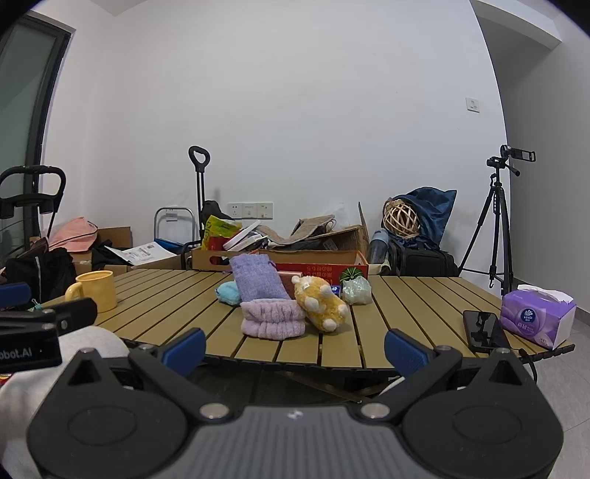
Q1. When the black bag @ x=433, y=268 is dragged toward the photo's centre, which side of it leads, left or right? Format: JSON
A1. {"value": "left"}

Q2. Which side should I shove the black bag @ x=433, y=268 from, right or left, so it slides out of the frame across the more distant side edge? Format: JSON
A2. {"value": "right"}

